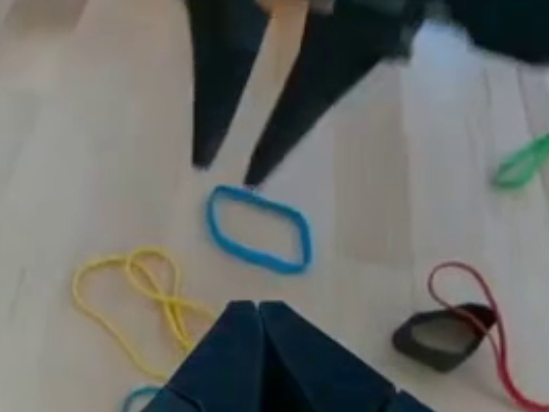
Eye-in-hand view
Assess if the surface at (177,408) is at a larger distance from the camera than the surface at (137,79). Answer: no
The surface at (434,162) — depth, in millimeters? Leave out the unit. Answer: 459
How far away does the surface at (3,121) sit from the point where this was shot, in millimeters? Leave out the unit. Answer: 382
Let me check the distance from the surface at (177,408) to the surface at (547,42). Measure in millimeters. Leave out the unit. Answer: 186
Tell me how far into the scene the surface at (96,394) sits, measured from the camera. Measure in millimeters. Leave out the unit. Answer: 298
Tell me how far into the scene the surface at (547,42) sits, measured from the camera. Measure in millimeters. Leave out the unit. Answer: 215
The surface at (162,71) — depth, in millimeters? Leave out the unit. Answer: 446
